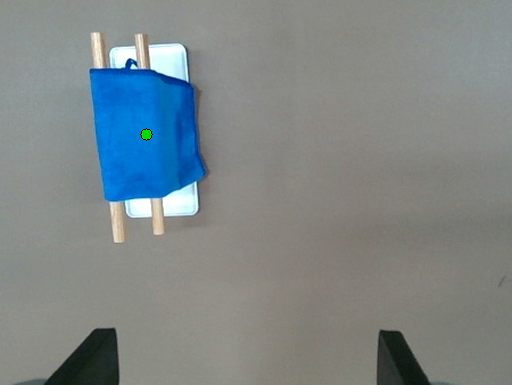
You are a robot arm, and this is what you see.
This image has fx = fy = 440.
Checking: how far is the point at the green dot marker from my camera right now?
Approximately 51.6 centimetres
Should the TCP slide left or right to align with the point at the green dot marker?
Left
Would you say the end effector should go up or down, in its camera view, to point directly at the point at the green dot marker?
Up
